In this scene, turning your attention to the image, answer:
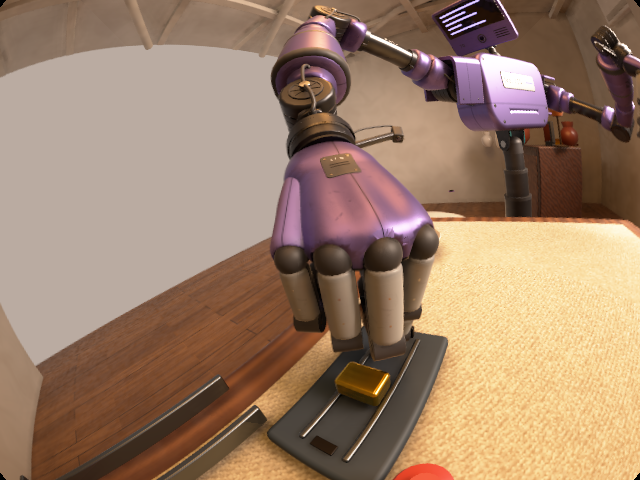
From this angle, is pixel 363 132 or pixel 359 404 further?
pixel 363 132

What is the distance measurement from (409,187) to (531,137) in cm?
249.4

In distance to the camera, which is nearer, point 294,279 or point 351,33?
point 294,279

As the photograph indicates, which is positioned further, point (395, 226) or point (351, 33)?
point (351, 33)

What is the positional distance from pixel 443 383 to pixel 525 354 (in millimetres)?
124

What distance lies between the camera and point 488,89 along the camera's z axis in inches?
23.42

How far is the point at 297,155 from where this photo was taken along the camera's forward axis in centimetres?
25.9

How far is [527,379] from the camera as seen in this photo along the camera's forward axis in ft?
0.56

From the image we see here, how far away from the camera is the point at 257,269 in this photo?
9.291 ft

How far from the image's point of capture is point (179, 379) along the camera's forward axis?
1.19 meters

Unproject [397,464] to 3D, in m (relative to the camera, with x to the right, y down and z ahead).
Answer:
(0.073, 0.212, 0.145)

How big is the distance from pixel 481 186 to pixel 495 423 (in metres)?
4.26

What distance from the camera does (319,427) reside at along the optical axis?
0.614ft

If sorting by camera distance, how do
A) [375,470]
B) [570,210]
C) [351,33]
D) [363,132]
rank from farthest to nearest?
[363,132] > [570,210] > [351,33] > [375,470]

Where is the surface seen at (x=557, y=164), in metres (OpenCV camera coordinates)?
(2.269, -0.721, 1.380)

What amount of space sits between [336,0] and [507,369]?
376.1cm

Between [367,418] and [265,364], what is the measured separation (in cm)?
20.1

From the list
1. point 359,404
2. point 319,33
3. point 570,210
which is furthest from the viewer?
point 570,210

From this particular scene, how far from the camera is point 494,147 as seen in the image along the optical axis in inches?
116.73

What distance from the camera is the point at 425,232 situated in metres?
0.17

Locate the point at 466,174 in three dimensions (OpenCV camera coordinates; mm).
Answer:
(2512, -1123, 3449)

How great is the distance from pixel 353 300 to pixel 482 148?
13.956ft

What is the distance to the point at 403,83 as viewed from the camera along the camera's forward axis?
3443mm
